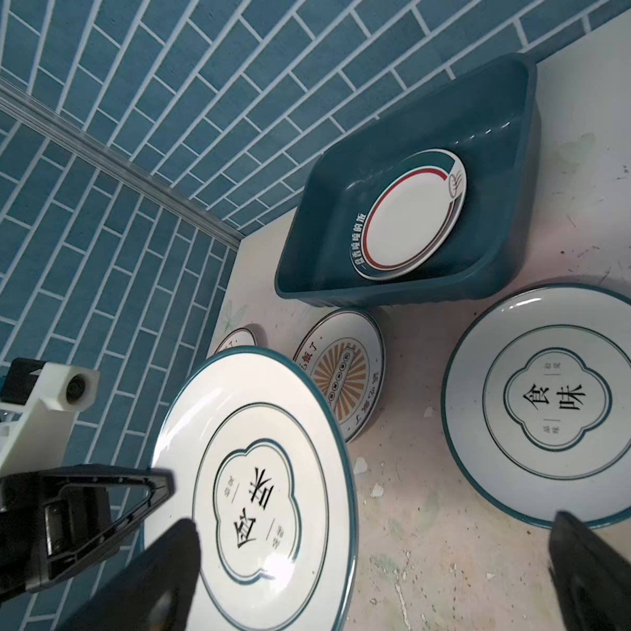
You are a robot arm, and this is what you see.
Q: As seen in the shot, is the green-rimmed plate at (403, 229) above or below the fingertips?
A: In the shot, the green-rimmed plate at (403, 229) is above the fingertips.
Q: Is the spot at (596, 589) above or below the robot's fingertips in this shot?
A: The spot at (596, 589) appears below the robot's fingertips in the shot.
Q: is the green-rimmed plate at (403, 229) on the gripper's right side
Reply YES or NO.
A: YES.
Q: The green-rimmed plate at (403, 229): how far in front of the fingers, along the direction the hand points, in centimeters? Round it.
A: Around 40 centimeters forward.
